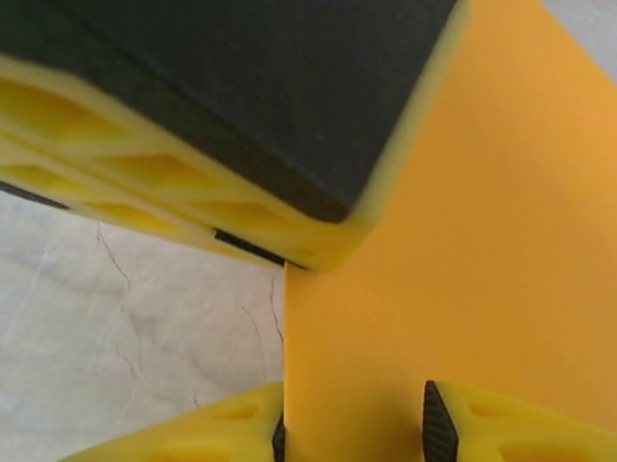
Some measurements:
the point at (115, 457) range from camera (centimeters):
7.0
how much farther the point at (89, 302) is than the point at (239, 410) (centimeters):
4.8
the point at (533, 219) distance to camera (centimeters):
12.9
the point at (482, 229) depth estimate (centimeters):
12.1
